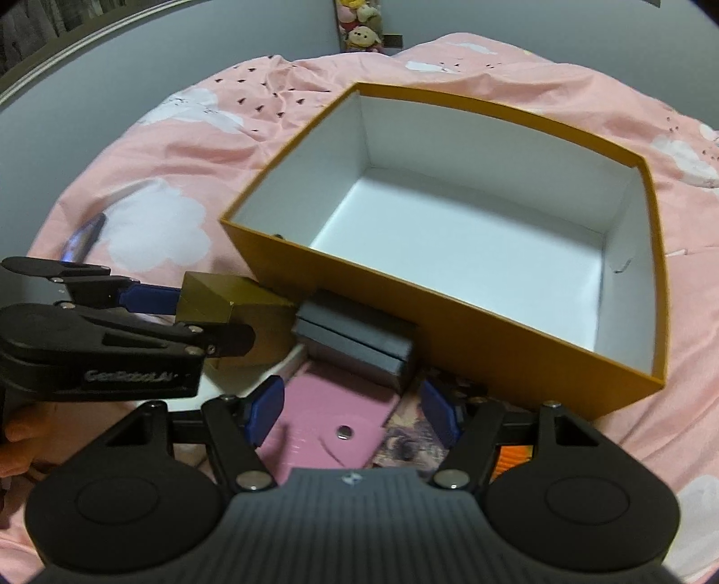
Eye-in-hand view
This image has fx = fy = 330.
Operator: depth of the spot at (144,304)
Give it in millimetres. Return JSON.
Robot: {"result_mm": 189}
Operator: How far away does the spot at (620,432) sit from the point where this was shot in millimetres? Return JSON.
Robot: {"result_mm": 163}
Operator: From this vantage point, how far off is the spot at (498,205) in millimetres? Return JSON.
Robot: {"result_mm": 338}
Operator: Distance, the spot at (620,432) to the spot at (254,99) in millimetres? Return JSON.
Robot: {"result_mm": 646}
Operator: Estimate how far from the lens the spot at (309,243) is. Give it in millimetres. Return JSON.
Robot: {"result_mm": 342}
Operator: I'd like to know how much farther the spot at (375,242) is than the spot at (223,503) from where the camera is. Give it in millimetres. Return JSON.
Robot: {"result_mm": 286}
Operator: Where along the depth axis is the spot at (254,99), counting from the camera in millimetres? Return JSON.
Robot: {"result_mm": 485}
